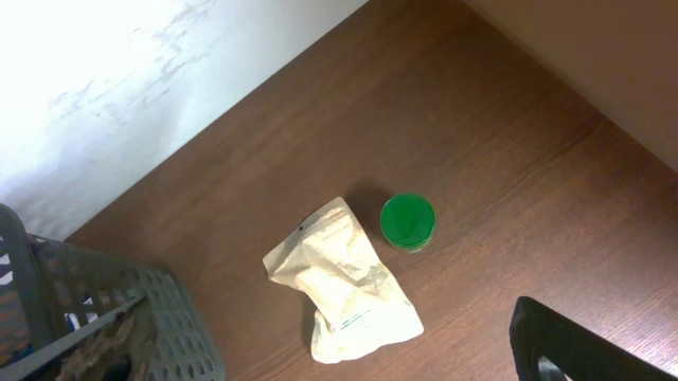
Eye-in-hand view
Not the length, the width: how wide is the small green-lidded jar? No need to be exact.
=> 64 mm
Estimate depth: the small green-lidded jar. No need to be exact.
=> 416 mm
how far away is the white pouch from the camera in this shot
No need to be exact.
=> 469 mm
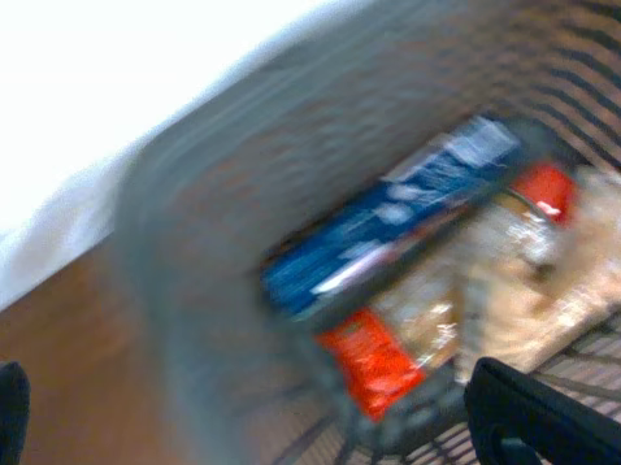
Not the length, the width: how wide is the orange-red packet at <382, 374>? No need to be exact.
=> 85 mm
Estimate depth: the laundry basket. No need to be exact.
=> 385 mm
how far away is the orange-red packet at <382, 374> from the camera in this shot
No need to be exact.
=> 403 mm
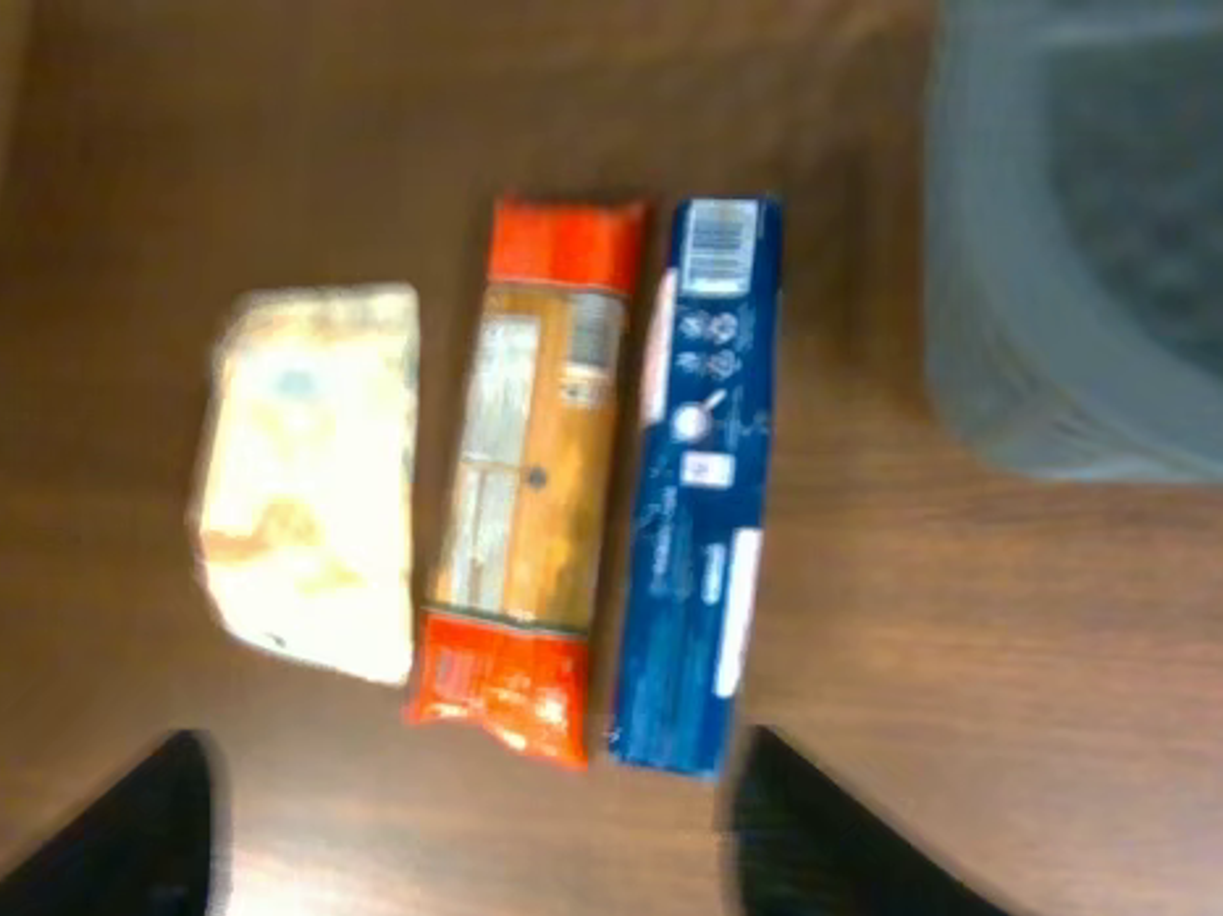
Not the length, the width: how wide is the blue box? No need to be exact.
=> 57 mm
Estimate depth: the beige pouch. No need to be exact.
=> 514 mm
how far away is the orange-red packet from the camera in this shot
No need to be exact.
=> 447 mm
